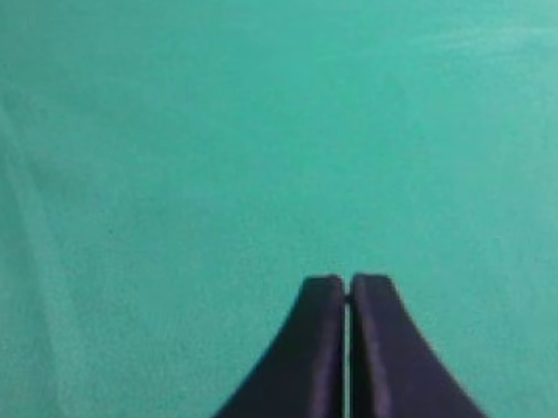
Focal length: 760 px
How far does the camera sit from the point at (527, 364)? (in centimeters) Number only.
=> 25.8
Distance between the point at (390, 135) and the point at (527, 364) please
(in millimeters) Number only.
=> 119
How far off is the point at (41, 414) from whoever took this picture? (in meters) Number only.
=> 0.270
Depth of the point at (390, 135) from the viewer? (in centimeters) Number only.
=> 33.6
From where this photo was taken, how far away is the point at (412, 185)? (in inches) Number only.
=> 12.4
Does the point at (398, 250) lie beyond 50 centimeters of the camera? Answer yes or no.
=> no
